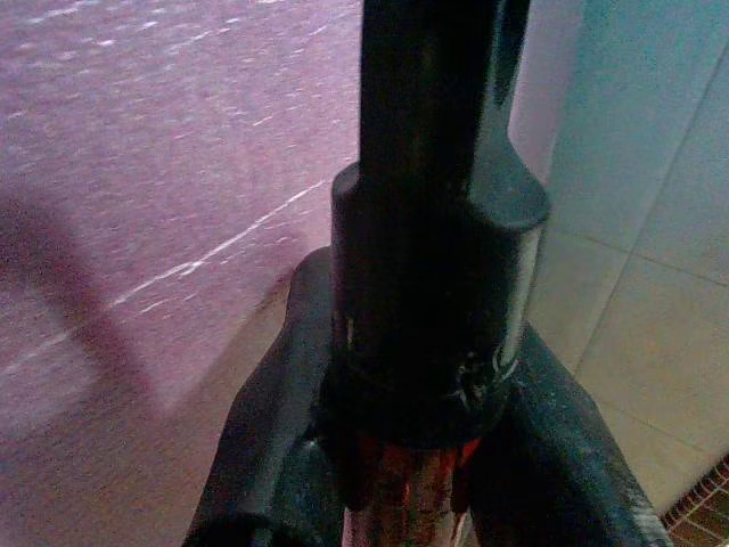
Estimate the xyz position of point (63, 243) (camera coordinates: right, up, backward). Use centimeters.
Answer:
(-4.3, 0.4, -6.5)

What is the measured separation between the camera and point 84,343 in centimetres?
7.4

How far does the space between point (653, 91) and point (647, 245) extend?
14.0 cm

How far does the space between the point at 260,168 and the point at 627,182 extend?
1.318 ft

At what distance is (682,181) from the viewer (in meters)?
0.37

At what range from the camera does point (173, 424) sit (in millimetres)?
100

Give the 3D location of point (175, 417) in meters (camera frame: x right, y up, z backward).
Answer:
(-0.041, -0.031, -0.100)

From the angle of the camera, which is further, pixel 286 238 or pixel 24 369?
pixel 286 238

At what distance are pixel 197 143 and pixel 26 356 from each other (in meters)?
0.04

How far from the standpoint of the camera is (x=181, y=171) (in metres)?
0.07

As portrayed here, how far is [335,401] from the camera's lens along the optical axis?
0.198ft

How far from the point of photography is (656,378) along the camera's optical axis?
0.50 meters

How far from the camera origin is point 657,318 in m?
0.46

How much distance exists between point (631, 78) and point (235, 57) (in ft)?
1.23

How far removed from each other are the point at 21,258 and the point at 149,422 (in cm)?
4.7

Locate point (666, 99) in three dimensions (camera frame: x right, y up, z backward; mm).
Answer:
(228, 133, -347)

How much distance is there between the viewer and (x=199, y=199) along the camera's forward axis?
79mm

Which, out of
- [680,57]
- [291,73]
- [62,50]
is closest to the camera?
[62,50]

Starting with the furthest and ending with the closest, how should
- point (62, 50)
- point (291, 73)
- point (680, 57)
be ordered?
point (680, 57) > point (291, 73) > point (62, 50)

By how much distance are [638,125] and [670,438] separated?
0.39 meters

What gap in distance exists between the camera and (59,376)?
74 mm

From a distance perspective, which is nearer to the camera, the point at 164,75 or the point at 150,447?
the point at 164,75

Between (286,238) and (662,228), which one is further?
(662,228)
